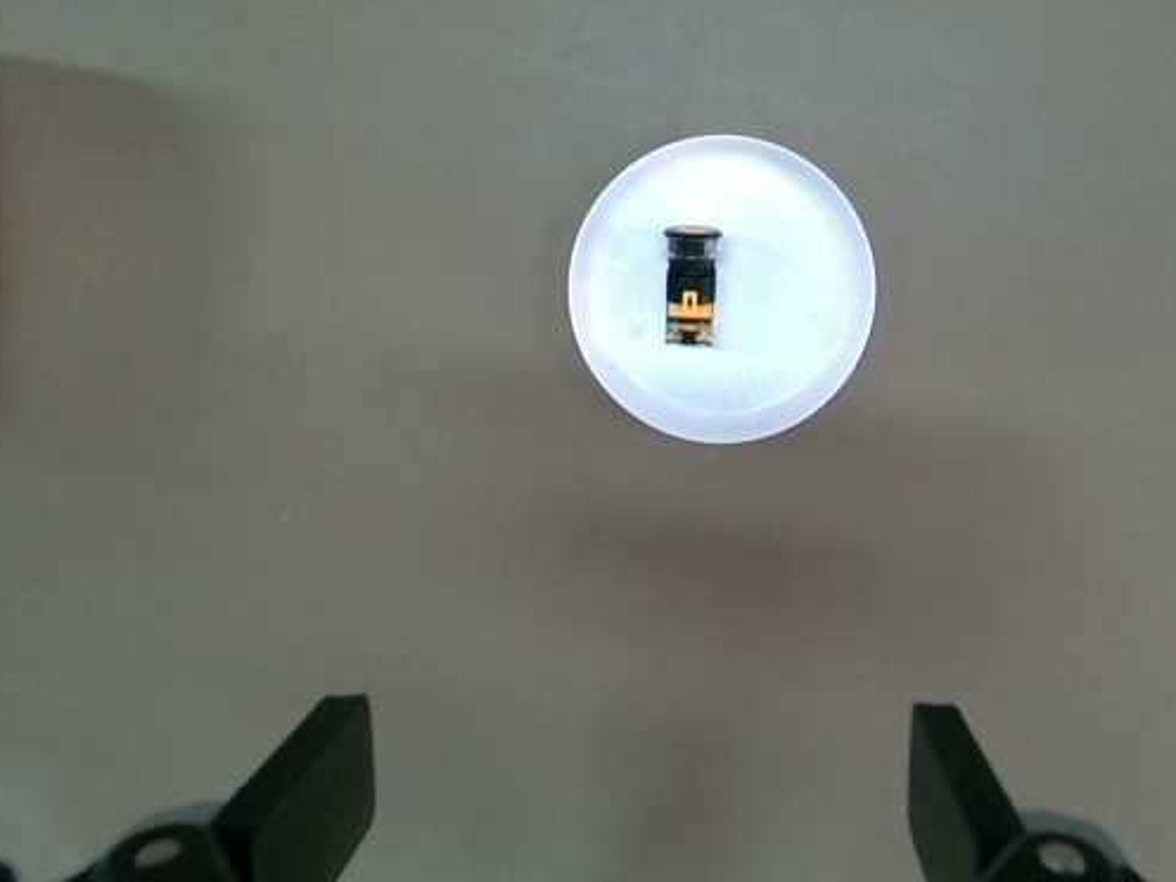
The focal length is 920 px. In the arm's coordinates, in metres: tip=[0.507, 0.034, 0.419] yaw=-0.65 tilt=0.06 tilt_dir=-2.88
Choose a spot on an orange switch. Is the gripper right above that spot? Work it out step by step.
Orange switch: pixel (693, 283)
Going straight down, the gripper lands at: (711, 378)
Offset right in the image ≈ -0.009 m
Offset up in the image ≈ 0.061 m
Image right, in the arm's axes = (cos(yaw), sin(yaw)) = (cos(-0.65), sin(-0.65)) = (0.796, -0.605)
Image up, in the arm's axes = (-sin(yaw), cos(yaw)) = (0.605, 0.796)
Move = offset right × image right + offset up × image up = -0.009 × (0.796, -0.605) + 0.061 × (0.605, 0.796) = (0.030, 0.054) m
New position = tip + move = (0.507, 0.034) + (0.030, 0.054) = (0.537, 0.088) m
Distance to move = √(0.030² + 0.054²) = 0.062 m
Lined up (within 0.02 m)? 0.062 ≥ 0.02, so no
